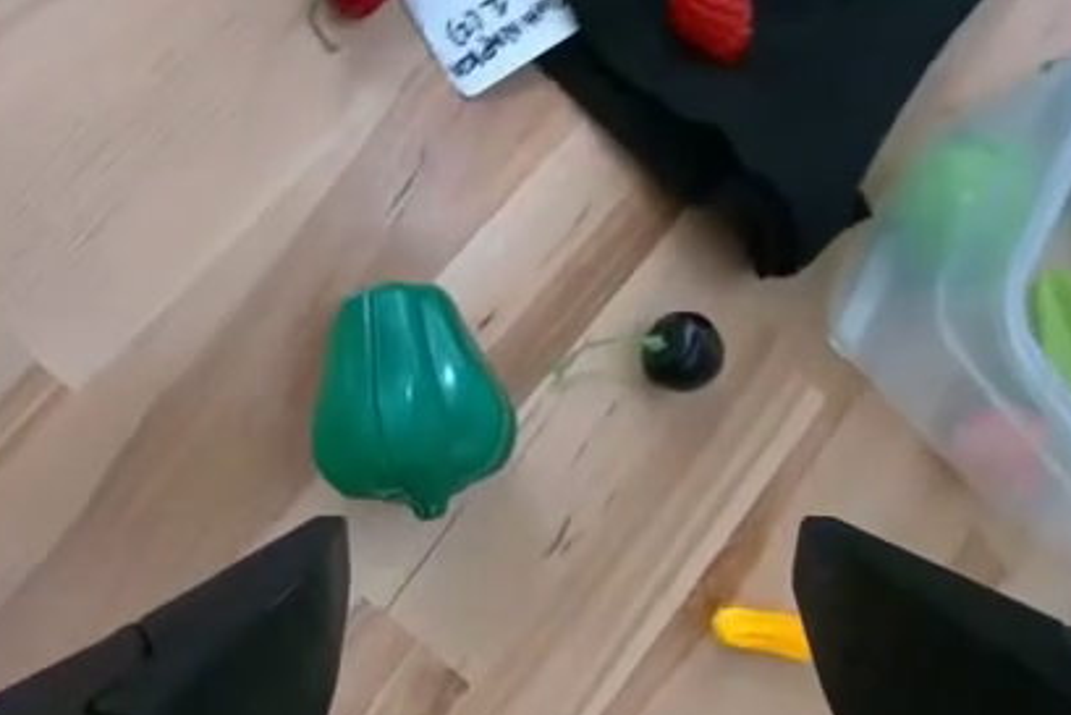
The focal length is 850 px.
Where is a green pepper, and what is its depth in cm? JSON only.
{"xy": [417, 422], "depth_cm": 19.8}
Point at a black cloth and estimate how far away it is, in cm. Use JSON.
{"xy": [755, 134], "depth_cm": 25.8}
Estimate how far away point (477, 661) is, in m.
0.250
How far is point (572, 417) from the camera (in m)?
0.260
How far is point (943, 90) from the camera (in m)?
0.320
